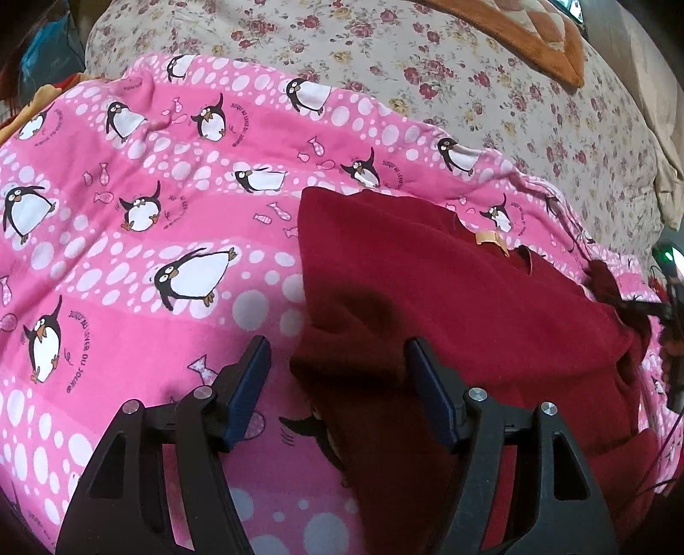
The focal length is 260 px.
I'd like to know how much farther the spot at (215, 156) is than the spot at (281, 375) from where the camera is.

0.123 m.

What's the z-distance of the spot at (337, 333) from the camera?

0.120 m.

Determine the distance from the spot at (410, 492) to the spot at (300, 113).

0.323 m.

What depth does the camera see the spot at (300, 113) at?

0.244 m.

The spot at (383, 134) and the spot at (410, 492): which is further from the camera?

The spot at (383, 134).

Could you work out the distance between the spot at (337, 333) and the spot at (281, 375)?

0.033 m.

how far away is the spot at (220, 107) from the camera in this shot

0.230 m.

